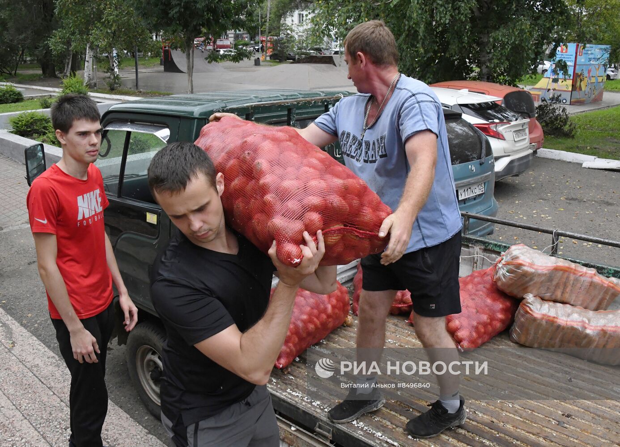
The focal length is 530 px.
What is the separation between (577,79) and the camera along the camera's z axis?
2169 centimetres

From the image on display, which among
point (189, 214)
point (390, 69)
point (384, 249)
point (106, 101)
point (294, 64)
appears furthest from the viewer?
point (294, 64)

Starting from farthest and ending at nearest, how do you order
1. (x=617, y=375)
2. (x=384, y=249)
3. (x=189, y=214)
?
1. (x=617, y=375)
2. (x=384, y=249)
3. (x=189, y=214)

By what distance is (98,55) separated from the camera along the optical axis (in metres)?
26.8

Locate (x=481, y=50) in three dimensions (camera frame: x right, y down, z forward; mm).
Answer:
(4295, -4329, 13312)

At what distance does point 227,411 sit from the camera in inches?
80.1

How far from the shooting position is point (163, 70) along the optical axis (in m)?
38.9

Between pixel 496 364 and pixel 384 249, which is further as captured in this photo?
pixel 496 364

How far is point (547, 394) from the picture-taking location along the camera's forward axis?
3029 millimetres

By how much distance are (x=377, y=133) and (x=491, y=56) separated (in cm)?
1141

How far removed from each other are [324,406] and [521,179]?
371 inches

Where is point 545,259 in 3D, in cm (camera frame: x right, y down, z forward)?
(162, 25, 366)

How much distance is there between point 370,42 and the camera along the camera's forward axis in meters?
2.60

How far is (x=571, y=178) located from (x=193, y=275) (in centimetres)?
1087

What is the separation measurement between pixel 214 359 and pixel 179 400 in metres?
0.35

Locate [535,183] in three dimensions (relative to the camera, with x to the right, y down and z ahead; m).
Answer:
(4.52, -0.80, 10.64)

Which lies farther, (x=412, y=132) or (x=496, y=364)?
(x=496, y=364)

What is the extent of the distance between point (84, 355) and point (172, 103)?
1.76 meters

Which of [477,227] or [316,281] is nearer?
[316,281]

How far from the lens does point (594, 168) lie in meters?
11.6

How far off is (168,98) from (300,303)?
188 cm

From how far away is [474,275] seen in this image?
3984 mm

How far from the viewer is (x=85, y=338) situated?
2.79 metres
